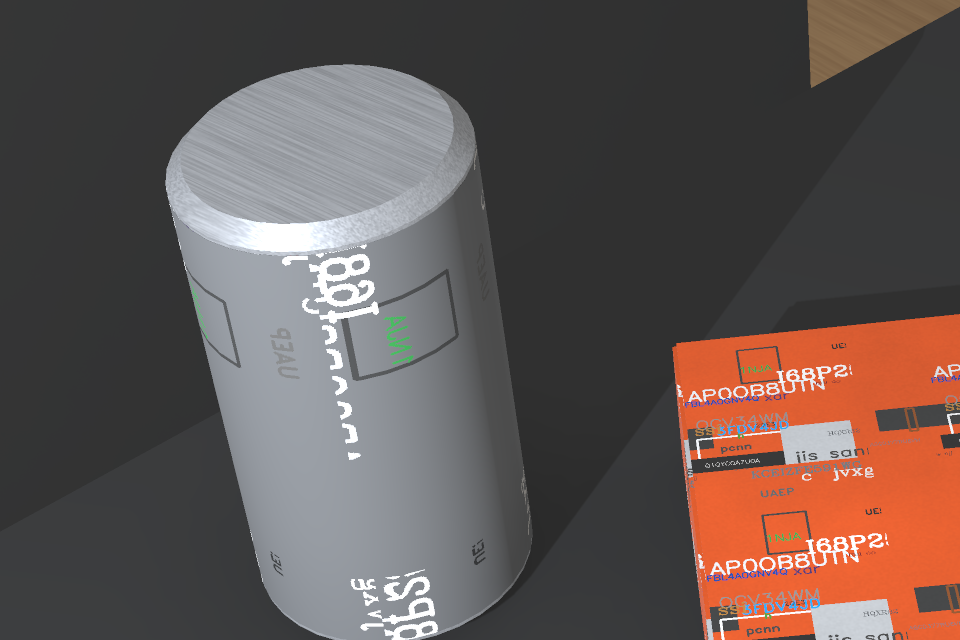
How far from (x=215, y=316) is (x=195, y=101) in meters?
0.506

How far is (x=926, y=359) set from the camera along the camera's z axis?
56.4 cm

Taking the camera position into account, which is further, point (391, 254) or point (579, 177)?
point (579, 177)

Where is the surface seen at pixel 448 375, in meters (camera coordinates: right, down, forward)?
(-0.007, 0.012, 0.517)

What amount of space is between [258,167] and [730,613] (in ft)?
0.445

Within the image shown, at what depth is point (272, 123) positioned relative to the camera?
0.516 m

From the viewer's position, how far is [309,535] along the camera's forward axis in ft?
1.767

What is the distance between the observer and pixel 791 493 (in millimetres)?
534

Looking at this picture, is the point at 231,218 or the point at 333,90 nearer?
the point at 231,218

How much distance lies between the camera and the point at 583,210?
3.859 feet

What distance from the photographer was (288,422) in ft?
1.696

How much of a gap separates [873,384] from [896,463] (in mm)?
27

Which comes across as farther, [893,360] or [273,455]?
[893,360]

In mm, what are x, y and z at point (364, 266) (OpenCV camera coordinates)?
(-23, -11, 489)

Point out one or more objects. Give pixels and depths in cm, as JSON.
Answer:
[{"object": "can", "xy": [357, 347], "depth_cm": 50.1}]

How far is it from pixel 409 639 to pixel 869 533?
0.358 ft

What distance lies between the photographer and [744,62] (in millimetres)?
1197

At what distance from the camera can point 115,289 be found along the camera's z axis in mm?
1024
